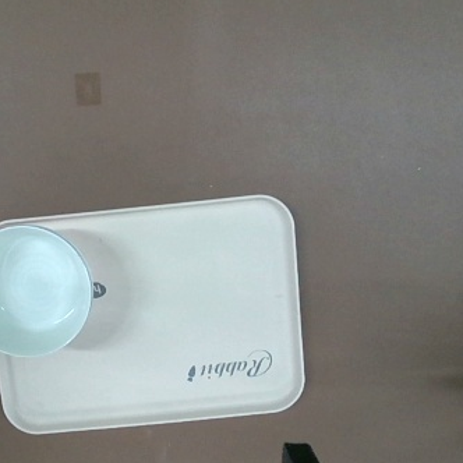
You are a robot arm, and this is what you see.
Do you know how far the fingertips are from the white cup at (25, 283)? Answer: The gap is 37.7 centimetres.
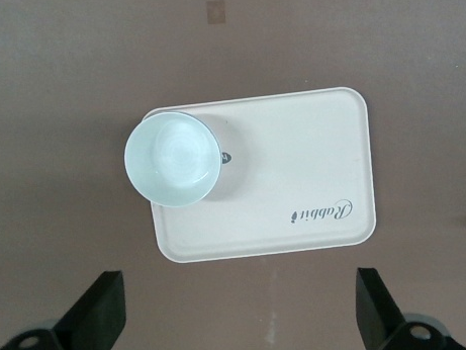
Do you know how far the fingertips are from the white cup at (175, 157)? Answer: The gap is 37.6 centimetres.
